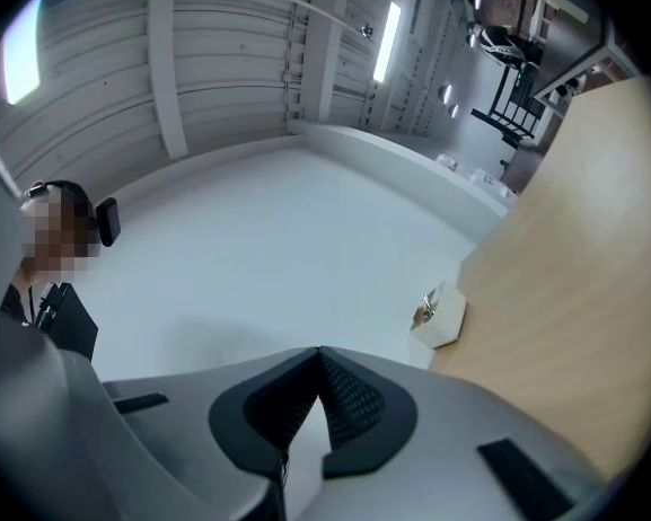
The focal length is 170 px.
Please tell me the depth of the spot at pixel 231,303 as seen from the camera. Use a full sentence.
The spot at pixel 231,303 appears at a camera distance of 0.338 m.

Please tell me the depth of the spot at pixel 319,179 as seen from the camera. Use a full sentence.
The spot at pixel 319,179 appears at a camera distance of 0.778 m.

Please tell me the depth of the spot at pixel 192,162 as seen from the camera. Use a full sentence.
The spot at pixel 192,162 appears at a camera distance of 0.678 m.

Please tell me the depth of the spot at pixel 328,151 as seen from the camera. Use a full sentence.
The spot at pixel 328,151 appears at a camera distance of 1.105 m.

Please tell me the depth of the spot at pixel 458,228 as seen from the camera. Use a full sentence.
The spot at pixel 458,228 appears at a camera distance of 0.844 m.

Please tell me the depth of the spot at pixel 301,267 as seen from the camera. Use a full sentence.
The spot at pixel 301,267 appears at a camera distance of 0.429 m.

